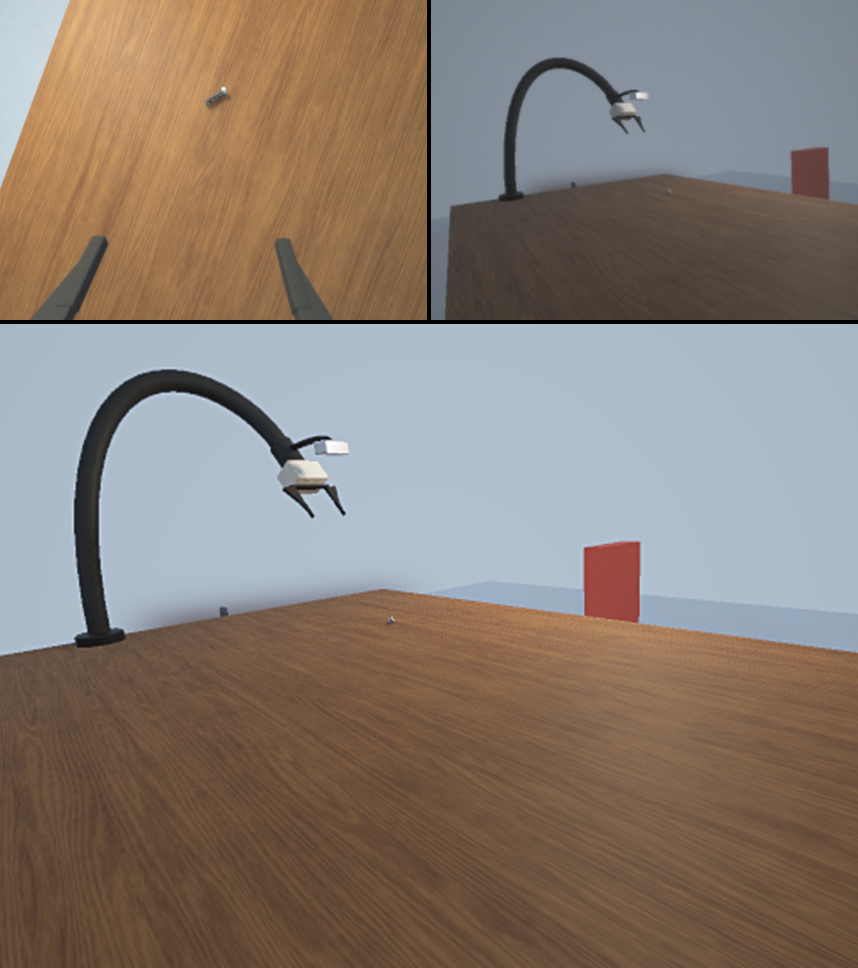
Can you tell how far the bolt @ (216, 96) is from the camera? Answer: About 0.330 m.
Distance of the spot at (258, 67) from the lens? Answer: About 0.343 m.
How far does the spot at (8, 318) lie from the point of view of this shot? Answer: About 0.313 m.
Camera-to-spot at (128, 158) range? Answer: About 0.331 m.
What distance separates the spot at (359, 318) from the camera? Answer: About 0.319 m.
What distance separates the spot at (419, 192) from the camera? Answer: About 0.333 m.
